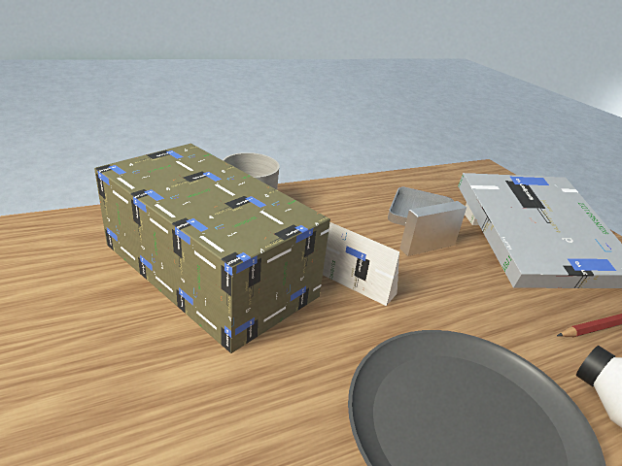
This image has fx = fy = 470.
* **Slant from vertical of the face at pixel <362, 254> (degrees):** 0 degrees
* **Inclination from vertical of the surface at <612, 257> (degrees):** 81 degrees
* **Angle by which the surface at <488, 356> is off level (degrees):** 28 degrees
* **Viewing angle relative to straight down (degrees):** 58 degrees
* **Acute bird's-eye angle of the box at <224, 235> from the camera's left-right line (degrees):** 43 degrees
